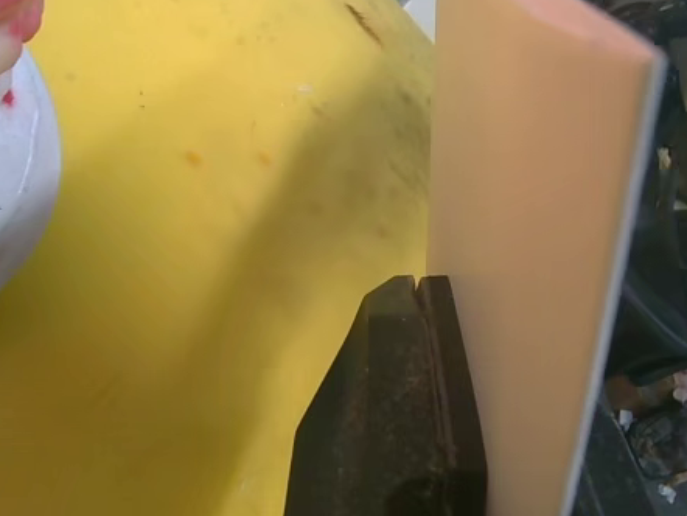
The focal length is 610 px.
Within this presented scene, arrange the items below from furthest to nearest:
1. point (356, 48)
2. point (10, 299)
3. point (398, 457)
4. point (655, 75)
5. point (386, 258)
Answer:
point (356, 48) > point (386, 258) > point (10, 299) > point (398, 457) > point (655, 75)

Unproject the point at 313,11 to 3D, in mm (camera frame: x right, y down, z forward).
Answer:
(-15, -125, 309)

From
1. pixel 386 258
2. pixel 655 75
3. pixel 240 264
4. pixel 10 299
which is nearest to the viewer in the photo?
pixel 655 75

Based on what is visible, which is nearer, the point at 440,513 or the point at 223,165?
the point at 440,513

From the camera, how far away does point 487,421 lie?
6.1cm

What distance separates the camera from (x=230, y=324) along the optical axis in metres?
0.171

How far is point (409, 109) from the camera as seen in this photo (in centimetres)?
32.8

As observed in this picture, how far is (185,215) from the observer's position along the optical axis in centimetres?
18.0

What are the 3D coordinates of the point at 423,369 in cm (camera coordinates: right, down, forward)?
(0.9, 1.2, 6.6)

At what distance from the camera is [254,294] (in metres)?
0.182

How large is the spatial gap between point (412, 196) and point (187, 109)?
0.113 metres

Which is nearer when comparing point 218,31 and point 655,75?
point 655,75

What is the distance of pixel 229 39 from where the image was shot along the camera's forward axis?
0.242 metres

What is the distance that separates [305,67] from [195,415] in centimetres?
17.5

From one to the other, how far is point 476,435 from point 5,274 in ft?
0.325

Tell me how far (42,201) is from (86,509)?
0.207 feet

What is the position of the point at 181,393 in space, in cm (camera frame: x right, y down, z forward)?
(-3.8, 3.2, 14.9)

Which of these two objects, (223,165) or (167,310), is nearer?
(167,310)

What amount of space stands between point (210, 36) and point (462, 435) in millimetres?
211

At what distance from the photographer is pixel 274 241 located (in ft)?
0.655

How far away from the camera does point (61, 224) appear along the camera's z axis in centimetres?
15.0

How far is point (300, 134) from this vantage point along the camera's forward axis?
0.796ft

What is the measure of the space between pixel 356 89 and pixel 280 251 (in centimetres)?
12.9
